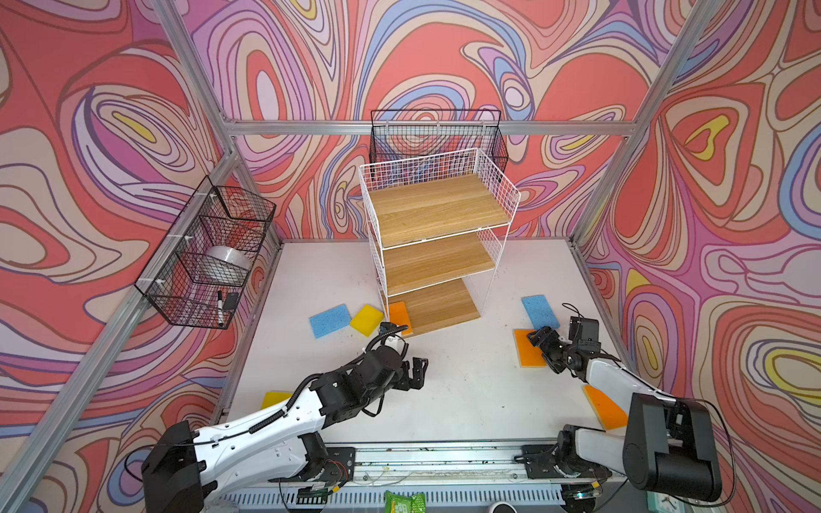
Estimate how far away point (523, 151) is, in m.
1.020
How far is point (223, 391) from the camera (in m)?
0.899
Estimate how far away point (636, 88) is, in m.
0.859
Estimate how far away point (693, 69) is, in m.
0.767
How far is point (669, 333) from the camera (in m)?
0.829
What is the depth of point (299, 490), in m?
0.713
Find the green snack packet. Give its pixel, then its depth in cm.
(416, 503), 68.8 cm
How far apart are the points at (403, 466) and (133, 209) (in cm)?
81.2
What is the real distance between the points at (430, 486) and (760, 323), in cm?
75.8
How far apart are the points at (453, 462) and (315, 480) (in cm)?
32.4
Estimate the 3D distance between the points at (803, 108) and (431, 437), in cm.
97.3
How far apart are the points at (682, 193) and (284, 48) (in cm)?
106.7
